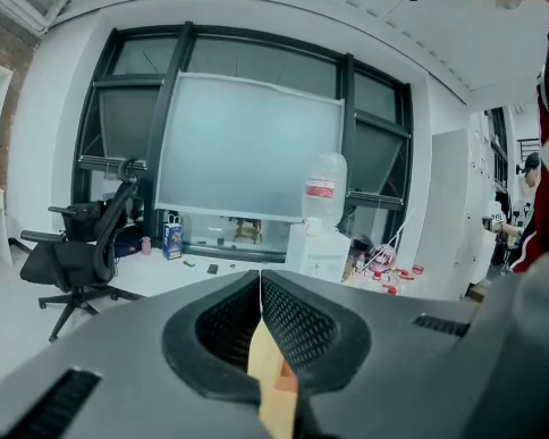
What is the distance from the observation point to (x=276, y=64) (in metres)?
1.27

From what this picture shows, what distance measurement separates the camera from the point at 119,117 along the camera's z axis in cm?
104.6

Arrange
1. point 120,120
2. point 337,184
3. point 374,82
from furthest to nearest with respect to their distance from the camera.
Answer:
point 374,82
point 120,120
point 337,184

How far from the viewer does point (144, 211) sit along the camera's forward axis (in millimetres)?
1213

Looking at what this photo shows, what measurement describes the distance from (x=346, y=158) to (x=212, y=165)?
121.6cm

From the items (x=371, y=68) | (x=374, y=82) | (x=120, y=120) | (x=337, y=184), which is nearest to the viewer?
(x=337, y=184)

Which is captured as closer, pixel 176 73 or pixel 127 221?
pixel 176 73

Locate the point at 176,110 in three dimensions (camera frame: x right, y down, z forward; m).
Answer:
(-0.839, -0.921, 1.141)

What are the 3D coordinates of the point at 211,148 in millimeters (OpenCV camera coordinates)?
(-527, -594, 1293)

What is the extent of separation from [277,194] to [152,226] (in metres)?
1.14

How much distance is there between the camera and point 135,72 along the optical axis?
0.98 metres

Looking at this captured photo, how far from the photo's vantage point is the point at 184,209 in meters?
1.36

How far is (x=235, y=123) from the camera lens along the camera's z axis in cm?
128.2

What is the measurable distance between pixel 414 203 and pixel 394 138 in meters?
0.76

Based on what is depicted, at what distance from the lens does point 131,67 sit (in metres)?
0.95

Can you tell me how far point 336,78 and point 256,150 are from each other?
4.041 feet

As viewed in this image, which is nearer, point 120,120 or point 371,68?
point 120,120

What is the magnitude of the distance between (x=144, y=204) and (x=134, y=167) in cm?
32.9

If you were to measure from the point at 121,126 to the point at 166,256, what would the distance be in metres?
1.29

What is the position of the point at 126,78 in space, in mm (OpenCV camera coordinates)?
(-1313, -1213, 874)

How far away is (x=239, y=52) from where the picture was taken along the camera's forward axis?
46.05 inches

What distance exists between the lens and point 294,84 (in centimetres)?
136.9

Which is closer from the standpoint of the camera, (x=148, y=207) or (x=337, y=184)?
(x=337, y=184)
